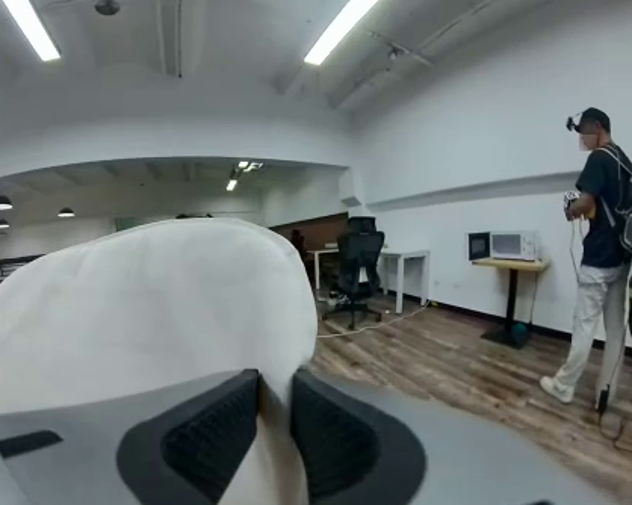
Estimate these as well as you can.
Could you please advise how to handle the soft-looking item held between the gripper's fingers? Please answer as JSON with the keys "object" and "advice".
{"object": "soft-looking item in the gripper", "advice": "Hold it firmly enough that it does not slip, move it smoothly, and keep it off the floor so it stays clean."}
If you measured straight from the point at (396, 315) to the cushion at (141, 312) with a ruler, what would you get, in meters? Just the number.
2.86
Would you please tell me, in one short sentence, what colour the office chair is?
The office chair is black.
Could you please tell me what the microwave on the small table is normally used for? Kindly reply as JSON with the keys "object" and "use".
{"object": "microwave", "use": "heating or cooking food"}
